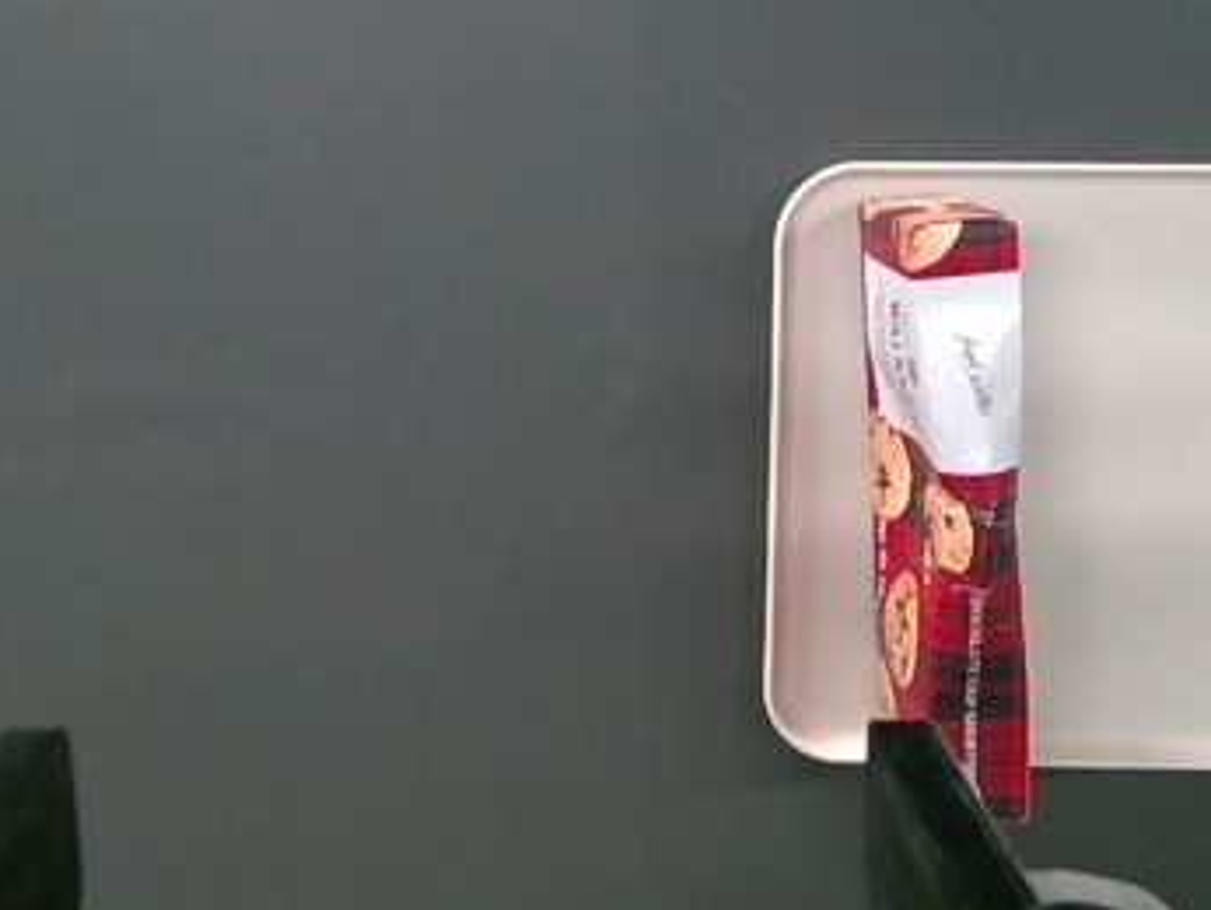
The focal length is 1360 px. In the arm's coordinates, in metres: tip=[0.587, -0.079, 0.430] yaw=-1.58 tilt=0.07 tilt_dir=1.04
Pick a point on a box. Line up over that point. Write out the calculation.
Box: at (953, 491)
Spot straight below the gripper: (585, 288)
Error right in the picture ≈ 0.137 m
Error up in the picture ≈ -0.064 m
Picture right, in the arm's axes = (cos(yaw), sin(yaw)) = (cos(-1.58), sin(-1.58)) = (-0.009, -1.000)
Picture up, in the arm's axes = (-sin(yaw), cos(yaw)) = (1.000, -0.009)
Move = error right × picture right + error up × picture up = 0.137 × (-0.009, -1.000) + (-0.064) × (1.000, -0.009) = (-0.065, -0.136) m
Goal = tip + move = (0.587, -0.079) + (-0.065, -0.136) = (0.522, -0.215) m
Distance to move = √((-0.065)² + (-0.136)²) = 0.151 m
Lined up before moving (within 0.02 m)? 0.151 ≥ 0.02, so no
